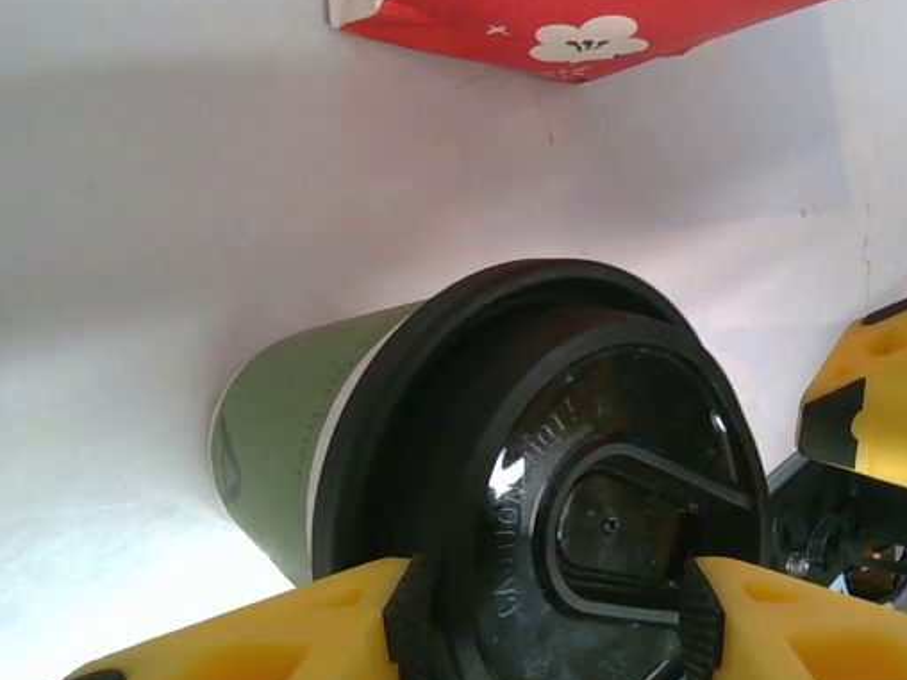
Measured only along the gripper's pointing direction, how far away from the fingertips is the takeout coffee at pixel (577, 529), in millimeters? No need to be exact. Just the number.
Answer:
17
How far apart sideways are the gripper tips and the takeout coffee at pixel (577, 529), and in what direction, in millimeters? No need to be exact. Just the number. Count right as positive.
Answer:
+4
